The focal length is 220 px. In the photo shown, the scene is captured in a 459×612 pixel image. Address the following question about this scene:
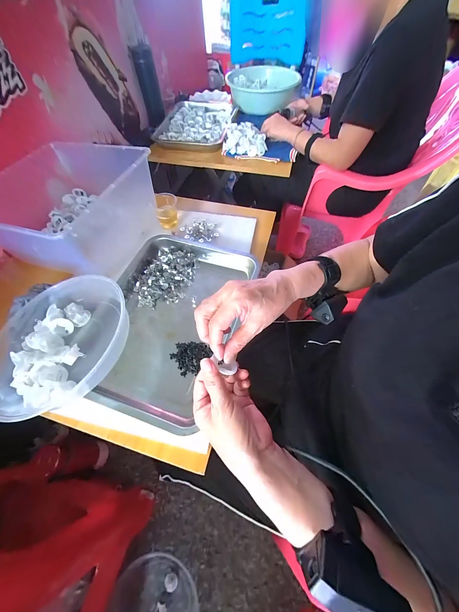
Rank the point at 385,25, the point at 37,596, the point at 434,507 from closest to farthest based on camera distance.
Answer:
1. the point at 434,507
2. the point at 37,596
3. the point at 385,25

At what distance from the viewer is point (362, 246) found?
1.182 ft

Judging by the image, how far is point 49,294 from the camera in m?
0.417

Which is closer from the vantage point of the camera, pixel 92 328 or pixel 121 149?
pixel 92 328

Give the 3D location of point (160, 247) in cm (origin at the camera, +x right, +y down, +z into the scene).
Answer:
(-16.3, -13.8, 51.2)

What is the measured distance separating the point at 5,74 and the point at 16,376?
0.632 m

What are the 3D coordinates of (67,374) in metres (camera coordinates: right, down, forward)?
(-0.253, 0.108, 0.342)

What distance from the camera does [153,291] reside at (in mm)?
468

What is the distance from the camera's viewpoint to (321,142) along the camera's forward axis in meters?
0.656

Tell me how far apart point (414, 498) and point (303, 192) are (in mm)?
854

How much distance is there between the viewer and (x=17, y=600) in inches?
13.54

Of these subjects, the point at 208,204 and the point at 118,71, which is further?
the point at 118,71

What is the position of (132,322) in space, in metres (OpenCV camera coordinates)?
(-0.196, 0.033, 0.442)

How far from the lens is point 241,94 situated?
750mm

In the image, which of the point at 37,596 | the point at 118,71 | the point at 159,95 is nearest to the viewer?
the point at 37,596

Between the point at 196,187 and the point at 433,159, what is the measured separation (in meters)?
0.912

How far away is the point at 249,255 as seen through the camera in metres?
0.473

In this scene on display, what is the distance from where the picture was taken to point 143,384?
37.7cm

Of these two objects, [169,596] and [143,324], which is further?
[169,596]

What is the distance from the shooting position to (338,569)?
0.535 feet

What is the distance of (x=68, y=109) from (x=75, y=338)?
0.651 m

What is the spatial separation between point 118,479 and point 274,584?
554 mm

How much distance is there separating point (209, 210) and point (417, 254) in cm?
50.0
